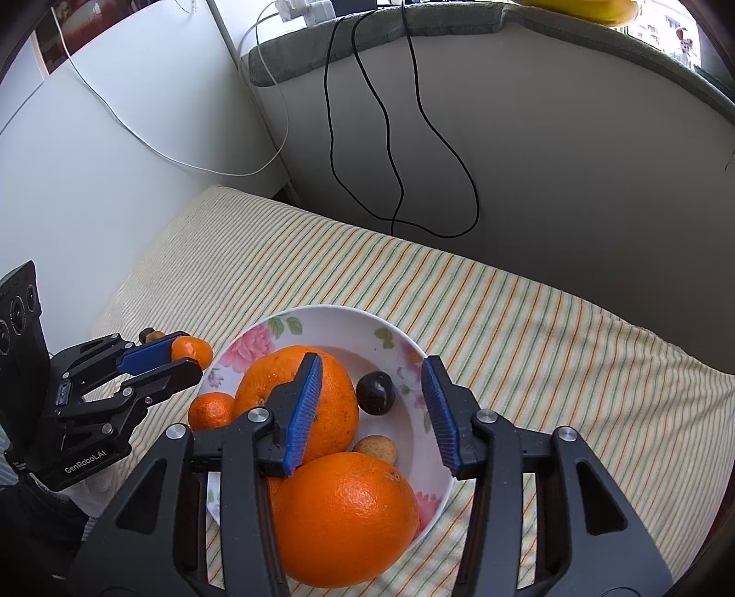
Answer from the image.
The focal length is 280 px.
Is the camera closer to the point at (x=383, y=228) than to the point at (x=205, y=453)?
nope
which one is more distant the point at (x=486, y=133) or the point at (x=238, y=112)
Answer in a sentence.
I think the point at (x=238, y=112).
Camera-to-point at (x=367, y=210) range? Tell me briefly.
Close to 0.496m.
